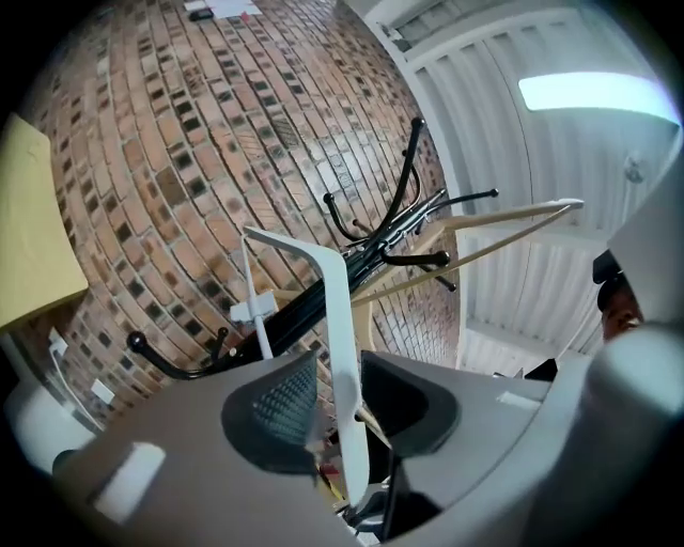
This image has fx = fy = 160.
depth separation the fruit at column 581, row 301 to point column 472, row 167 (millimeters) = not visible
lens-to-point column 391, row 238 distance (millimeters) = 286
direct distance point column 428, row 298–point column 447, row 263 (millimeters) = 973
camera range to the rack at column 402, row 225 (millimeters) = 307
